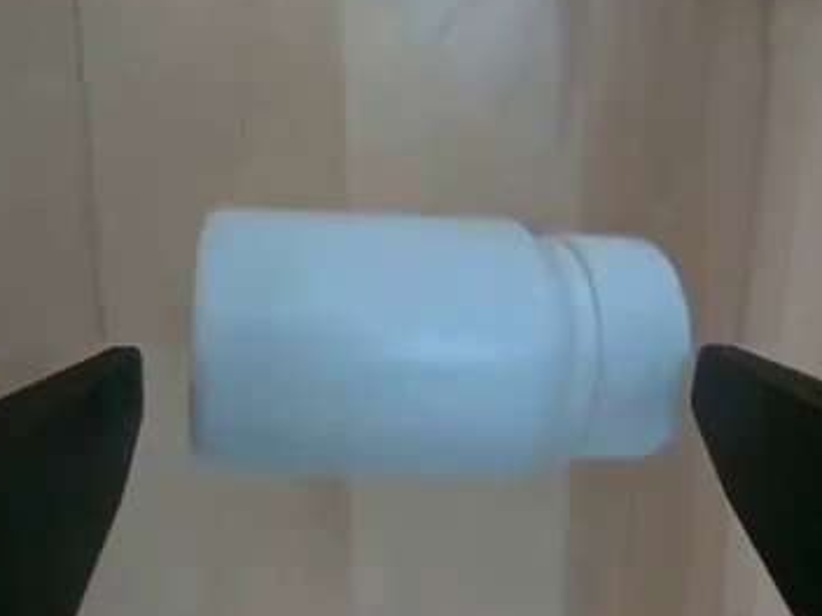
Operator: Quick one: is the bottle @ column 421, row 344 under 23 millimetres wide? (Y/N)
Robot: N
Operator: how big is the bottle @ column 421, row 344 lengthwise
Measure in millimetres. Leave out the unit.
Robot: 68
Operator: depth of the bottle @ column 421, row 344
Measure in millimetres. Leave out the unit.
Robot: 100
